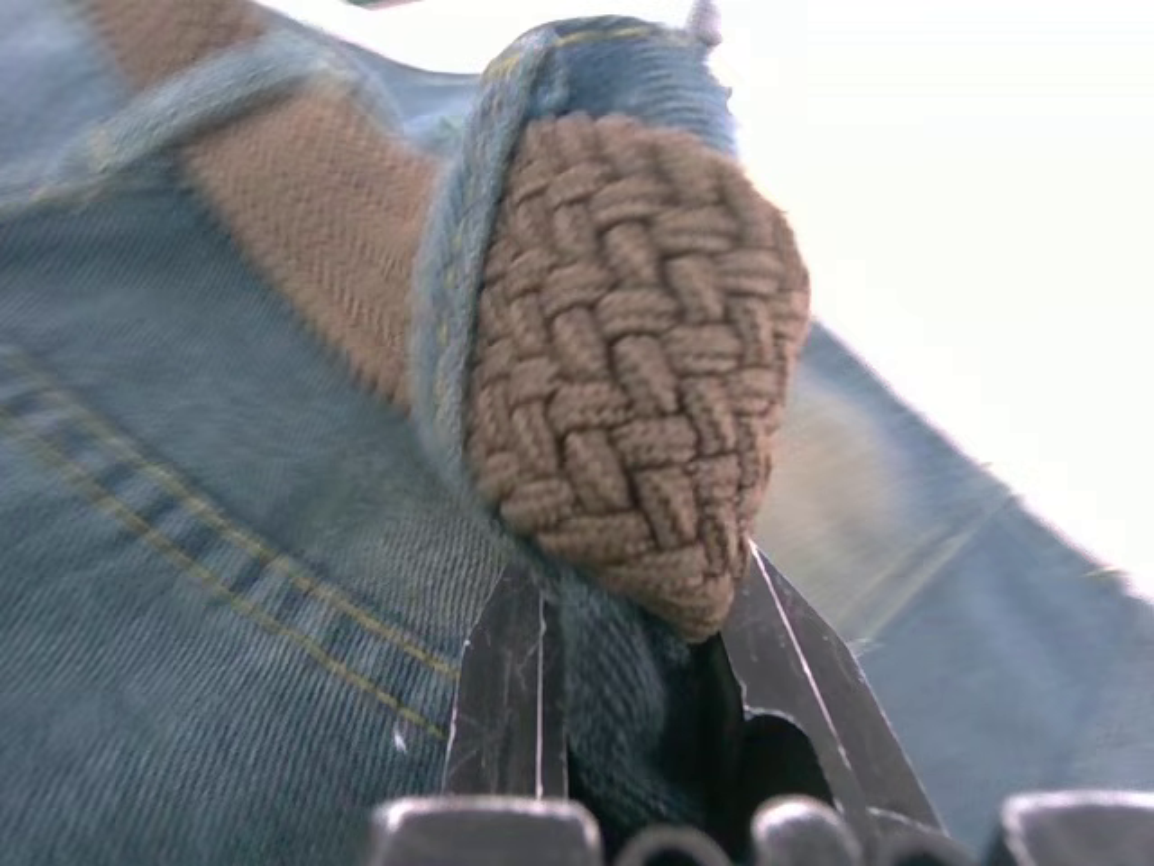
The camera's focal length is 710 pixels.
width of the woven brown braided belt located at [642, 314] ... 1.2 inches
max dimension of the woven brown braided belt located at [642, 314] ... 1.7 inches
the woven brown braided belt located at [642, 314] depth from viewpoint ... 2.5 inches
